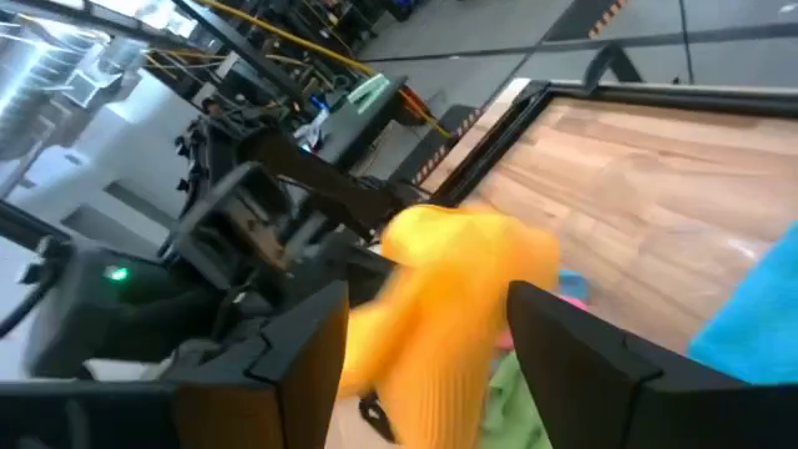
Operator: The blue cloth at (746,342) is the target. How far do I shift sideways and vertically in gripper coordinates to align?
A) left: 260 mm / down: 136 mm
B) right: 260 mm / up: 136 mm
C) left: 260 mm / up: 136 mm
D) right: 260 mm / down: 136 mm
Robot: D) right: 260 mm / down: 136 mm
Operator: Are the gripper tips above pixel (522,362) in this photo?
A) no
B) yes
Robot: B) yes
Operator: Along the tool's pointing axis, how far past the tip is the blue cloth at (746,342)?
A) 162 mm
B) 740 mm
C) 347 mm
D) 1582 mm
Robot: A) 162 mm
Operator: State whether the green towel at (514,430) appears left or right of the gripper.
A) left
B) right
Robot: B) right
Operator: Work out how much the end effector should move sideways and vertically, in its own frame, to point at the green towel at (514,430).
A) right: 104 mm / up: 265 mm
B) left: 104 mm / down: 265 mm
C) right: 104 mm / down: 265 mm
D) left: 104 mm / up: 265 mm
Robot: C) right: 104 mm / down: 265 mm
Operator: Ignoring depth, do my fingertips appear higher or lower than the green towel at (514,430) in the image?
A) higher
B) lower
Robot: A) higher
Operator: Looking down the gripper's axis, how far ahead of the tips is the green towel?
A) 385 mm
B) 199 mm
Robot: B) 199 mm
